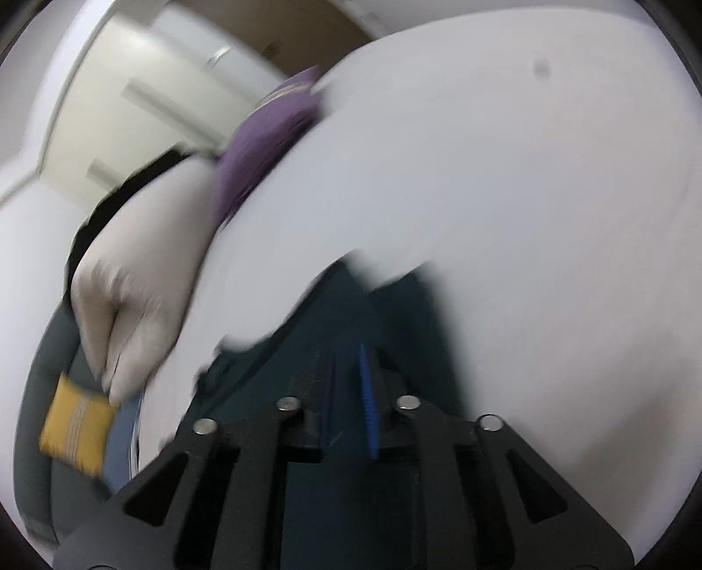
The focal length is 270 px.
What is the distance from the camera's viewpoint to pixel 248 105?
5.485ft

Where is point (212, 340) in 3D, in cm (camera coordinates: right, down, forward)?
(-20.4, 8.3, 39.3)

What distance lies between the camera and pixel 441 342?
0.418 ft

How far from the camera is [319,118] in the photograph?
52.1 cm

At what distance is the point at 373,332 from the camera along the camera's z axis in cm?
15.5

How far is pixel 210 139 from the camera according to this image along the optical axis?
5.824 ft

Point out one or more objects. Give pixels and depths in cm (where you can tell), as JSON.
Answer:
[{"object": "green garment", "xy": [395, 307], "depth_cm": 15.4}, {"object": "yellow cushion", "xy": [77, 439]}]

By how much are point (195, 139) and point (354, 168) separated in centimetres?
214.6

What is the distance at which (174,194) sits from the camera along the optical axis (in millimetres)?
741

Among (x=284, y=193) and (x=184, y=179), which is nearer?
(x=284, y=193)

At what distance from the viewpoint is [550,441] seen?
7.0cm

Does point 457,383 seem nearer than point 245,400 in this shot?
Yes

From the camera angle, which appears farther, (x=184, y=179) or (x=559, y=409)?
(x=184, y=179)

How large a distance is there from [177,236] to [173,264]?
10.3 cm

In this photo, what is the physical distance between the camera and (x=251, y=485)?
4.7 centimetres

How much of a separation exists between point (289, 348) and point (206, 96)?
2.235 metres

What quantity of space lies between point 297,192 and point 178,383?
1.415 ft

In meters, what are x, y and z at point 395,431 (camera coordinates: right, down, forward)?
(0.015, 0.041, 0.070)
